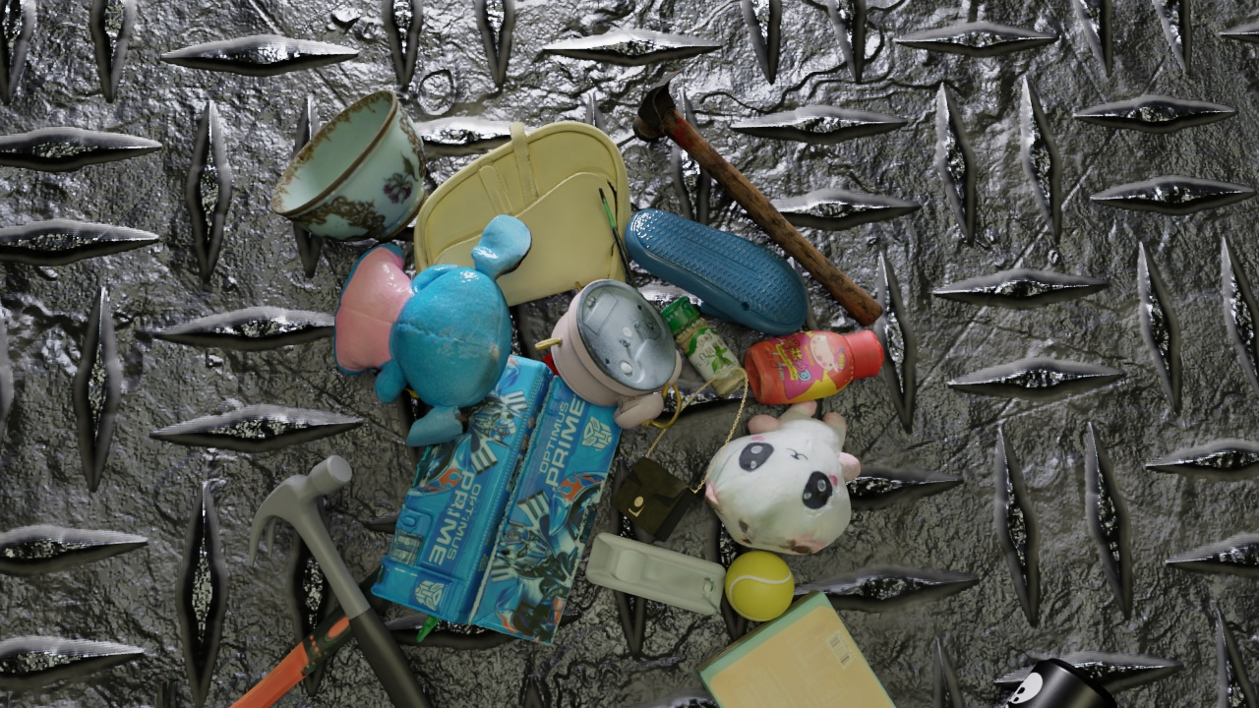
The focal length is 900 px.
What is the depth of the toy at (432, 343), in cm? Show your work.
Edges: (514, 217), (409, 445)
Physical span: about 22.5 cm
Span in the image = sqrt((514 - 409)^2 + (445 - 217)^2) = 251 px
Distance = focal length * physical span / span in the image = 900 * 22.5 / 251 = 80.7 cm
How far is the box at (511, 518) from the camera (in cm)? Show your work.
Edges: (544, 364), (454, 622)
Physical span: about 25.0 cm
Span in the image = sqrt((544 - 454)^2 + (622 - 364)^2) = 273 px
Distance = focal length * physical span / span in the image = 900 * 25.0 / 273 = 82.4 cm
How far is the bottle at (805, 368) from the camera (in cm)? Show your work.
Edges: (747, 378), (883, 349)
Physical span: about 14.0 cm
Span in the image = sqrt((883 - 747)^2 + (378 - 349)^2) = 139 px
Distance = focal length * physical span / span in the image = 900 * 14.0 / 139 = 90.6 cm
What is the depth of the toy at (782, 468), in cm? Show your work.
Edges: (706, 471), (860, 471)
Physical span: about 14.9 cm
Span in the image = 860 - 706 = 154 px
Distance = focal length * physical span / span in the image = 900 * 14.9 / 154 = 87.1 cm
